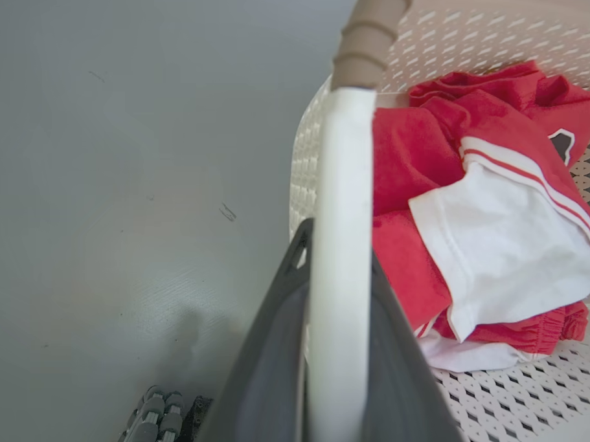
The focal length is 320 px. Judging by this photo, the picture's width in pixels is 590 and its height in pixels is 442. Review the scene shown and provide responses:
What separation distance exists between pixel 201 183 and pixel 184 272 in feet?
0.19

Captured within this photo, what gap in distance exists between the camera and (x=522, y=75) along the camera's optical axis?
0.17 meters

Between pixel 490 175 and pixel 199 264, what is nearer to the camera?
pixel 490 175

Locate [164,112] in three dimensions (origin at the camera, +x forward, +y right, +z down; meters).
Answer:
(0.204, -0.082, -0.069)

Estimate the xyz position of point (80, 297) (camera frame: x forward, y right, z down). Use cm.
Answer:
(20.5, -13.2, 4.7)

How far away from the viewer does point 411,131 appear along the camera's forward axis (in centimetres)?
16.8

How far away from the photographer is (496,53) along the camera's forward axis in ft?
0.56

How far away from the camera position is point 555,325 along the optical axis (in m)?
0.19

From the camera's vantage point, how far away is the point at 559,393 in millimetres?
171

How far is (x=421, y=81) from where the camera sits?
0.627 ft

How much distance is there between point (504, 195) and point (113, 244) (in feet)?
0.76

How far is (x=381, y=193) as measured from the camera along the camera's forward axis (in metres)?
0.17

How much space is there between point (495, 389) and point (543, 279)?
72 mm

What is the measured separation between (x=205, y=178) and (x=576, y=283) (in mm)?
241

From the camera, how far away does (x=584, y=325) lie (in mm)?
197

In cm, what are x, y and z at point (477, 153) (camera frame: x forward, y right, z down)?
(15.7, 9.5, -3.5)

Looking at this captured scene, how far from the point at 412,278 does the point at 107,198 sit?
18.5 cm

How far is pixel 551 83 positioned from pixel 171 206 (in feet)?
0.83

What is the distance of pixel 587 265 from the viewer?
174mm
